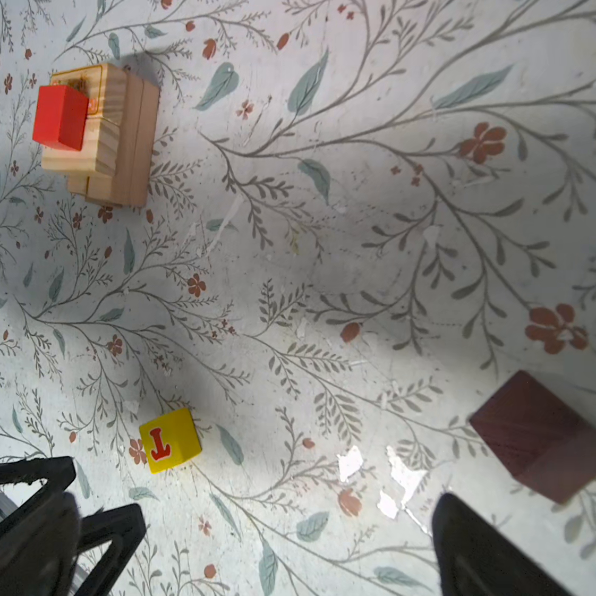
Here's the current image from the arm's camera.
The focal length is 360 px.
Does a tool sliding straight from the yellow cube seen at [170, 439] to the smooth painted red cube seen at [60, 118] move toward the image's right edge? No
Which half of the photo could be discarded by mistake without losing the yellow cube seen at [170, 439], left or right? Right
